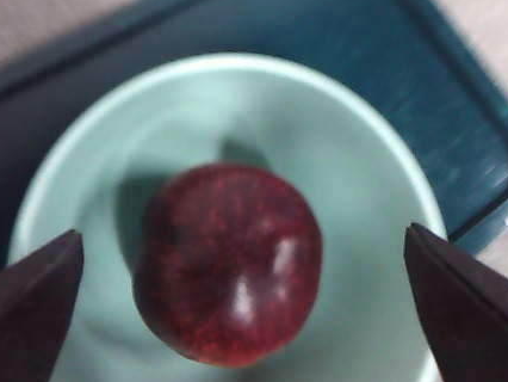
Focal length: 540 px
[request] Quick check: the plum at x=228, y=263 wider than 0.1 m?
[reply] Nope
